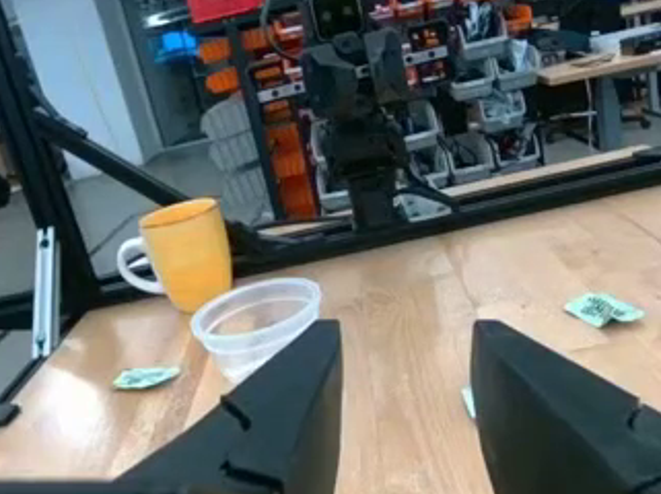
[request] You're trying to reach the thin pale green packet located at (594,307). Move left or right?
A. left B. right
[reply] B
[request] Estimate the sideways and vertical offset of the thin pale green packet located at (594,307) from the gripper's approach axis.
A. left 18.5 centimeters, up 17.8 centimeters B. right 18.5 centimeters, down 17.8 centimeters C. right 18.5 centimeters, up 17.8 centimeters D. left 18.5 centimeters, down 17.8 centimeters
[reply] B
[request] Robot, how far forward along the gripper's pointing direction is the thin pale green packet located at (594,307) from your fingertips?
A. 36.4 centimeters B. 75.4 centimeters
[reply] A
